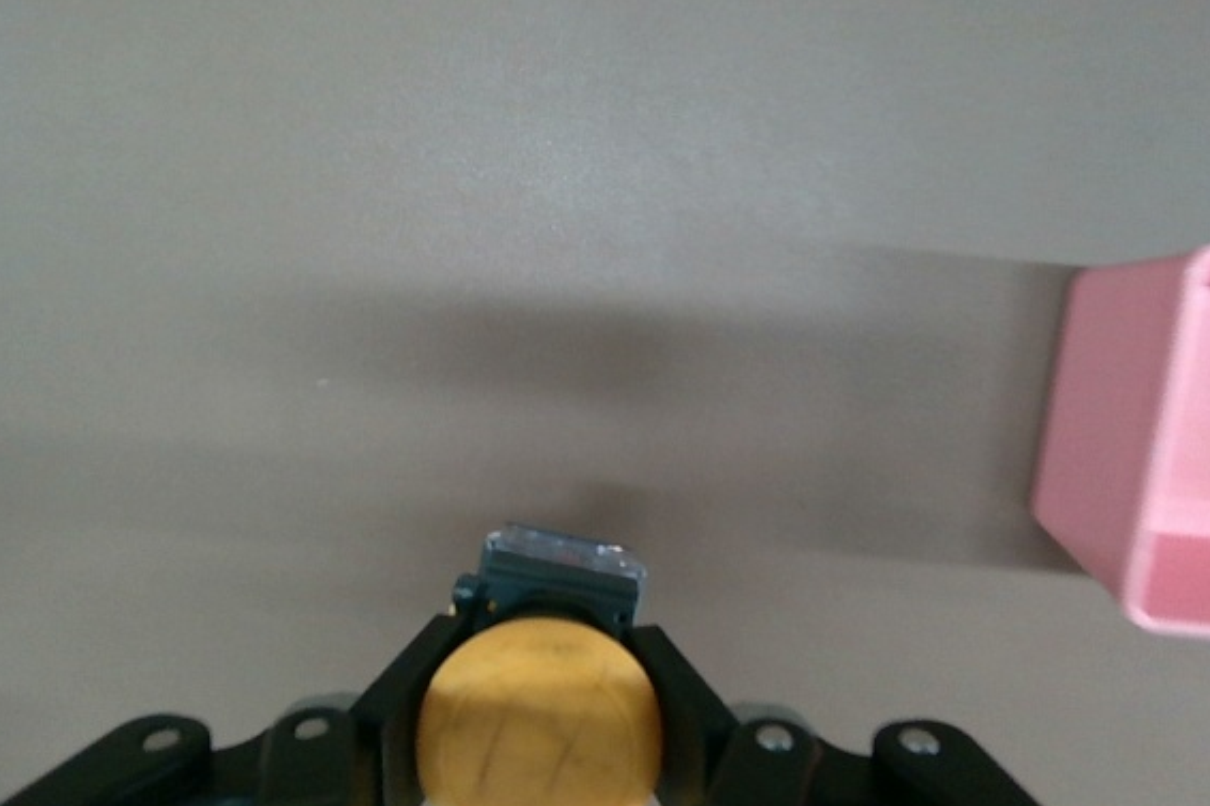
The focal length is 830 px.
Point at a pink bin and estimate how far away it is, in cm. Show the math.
Pixel: (1123, 432)
Endpoints: (1159, 261), (1159, 629)
Size in pixels = 629 - 261 = 368 px
Real size ~ 10.4 cm
Depth = focal length * real size / size in pixels = 830 * 10.4 / 368 = 23.5 cm
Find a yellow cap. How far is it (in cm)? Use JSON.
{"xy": [539, 723], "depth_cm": 12.0}
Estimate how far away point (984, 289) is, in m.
0.29
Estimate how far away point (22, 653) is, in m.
0.30
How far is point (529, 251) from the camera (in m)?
0.28
